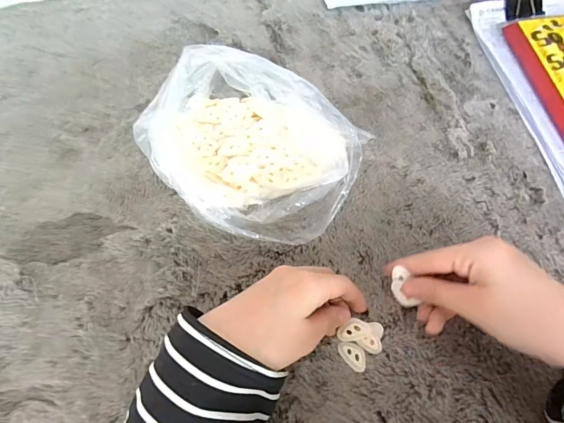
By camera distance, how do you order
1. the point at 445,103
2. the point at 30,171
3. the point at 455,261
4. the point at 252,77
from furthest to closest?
1. the point at 445,103
2. the point at 30,171
3. the point at 252,77
4. the point at 455,261

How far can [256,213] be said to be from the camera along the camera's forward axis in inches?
12.24

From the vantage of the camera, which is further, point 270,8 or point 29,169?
point 270,8

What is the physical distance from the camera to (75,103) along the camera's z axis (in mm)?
406

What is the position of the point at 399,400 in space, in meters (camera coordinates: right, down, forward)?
(0.088, 0.143, 0.286)

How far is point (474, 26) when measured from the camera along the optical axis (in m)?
0.467

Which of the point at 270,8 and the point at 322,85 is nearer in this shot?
the point at 322,85

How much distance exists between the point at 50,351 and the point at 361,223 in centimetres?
28.5

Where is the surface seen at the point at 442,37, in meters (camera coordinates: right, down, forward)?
(0.195, -0.212, 0.464)

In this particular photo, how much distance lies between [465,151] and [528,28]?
19.5 cm

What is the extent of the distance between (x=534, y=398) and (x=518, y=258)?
0.392ft

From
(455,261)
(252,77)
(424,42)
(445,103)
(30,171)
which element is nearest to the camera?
(455,261)

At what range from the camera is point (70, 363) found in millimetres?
292

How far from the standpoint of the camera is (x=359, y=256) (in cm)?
34.0

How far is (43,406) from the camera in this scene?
0.276 m

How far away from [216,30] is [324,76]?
0.148 meters

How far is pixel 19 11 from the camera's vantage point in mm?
462

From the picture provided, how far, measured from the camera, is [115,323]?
305mm

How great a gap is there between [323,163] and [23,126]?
0.318 metres

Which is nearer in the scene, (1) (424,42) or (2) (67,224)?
(2) (67,224)

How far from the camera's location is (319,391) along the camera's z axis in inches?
11.34

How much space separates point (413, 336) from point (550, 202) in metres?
0.193

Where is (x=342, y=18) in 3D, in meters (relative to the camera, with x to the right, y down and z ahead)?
(0.076, -0.243, 0.474)
